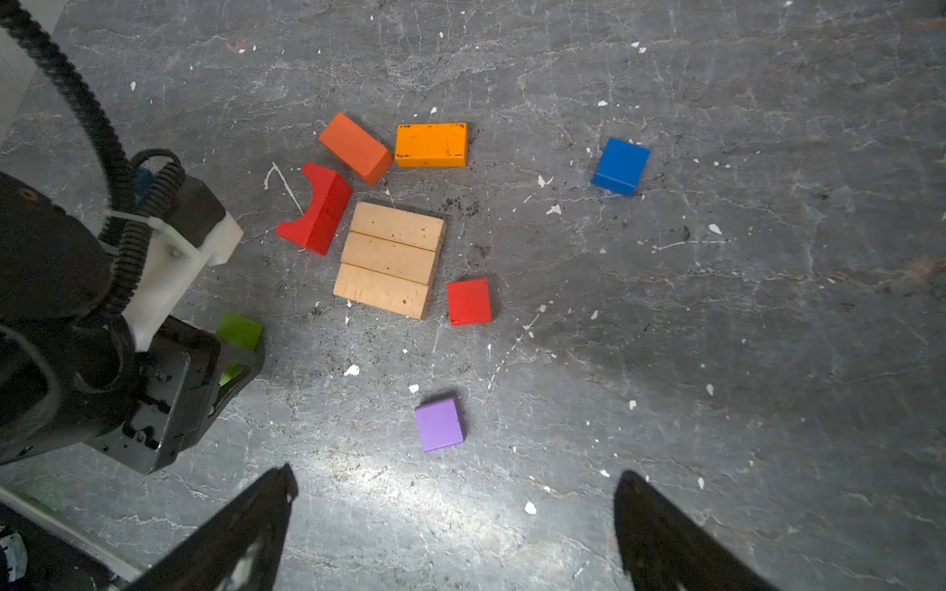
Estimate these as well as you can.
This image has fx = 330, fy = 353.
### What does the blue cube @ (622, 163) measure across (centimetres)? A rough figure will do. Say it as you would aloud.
three centimetres

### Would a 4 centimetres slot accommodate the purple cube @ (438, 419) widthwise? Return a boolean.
true

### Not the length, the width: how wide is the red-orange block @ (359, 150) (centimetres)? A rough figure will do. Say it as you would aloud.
three centimetres

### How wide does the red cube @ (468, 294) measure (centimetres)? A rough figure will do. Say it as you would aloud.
three centimetres

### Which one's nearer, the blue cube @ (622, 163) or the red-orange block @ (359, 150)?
the blue cube

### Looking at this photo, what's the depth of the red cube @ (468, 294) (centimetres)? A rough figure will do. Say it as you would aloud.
twenty-four centimetres

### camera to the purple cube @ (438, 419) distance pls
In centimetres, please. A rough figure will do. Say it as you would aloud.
twenty-three centimetres

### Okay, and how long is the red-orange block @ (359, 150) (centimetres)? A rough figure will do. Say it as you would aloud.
six centimetres

